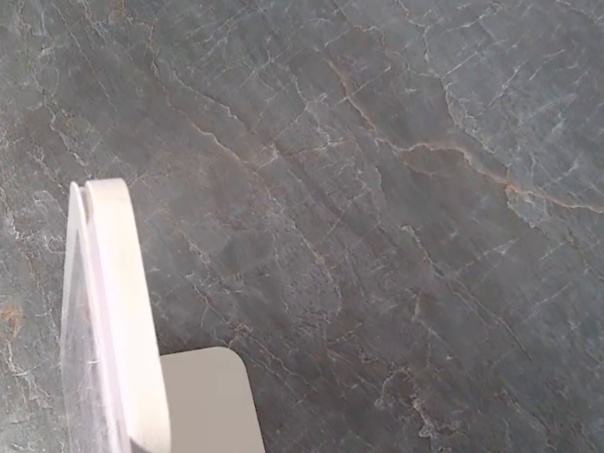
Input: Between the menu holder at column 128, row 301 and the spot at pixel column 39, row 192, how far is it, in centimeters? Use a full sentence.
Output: The spot at pixel column 39, row 192 and the menu holder at column 128, row 301 are 27.6 cm apart.
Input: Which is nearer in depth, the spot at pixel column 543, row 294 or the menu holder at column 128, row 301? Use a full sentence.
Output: Comparing the spot at pixel column 543, row 294 and the menu holder at column 128, row 301, the smaller distance from the camera belongs to the menu holder at column 128, row 301.
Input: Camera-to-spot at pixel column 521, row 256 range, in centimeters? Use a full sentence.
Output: The distance between the lens and the spot at pixel column 521, row 256 is 36.3 cm.
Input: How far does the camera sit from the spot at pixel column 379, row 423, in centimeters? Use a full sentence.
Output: Judging by eye, the spot at pixel column 379, row 423 is 31.3 cm from the camera.
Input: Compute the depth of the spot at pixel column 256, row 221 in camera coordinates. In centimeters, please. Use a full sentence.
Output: The spot at pixel column 256, row 221 is at a depth of 34.4 cm.
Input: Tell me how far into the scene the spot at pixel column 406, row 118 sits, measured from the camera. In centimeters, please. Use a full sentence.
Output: The depth of the spot at pixel column 406, row 118 is 38.6 cm.
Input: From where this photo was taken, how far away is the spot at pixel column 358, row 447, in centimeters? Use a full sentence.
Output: From where the picture was taken, the spot at pixel column 358, row 447 is about 30.6 cm away.
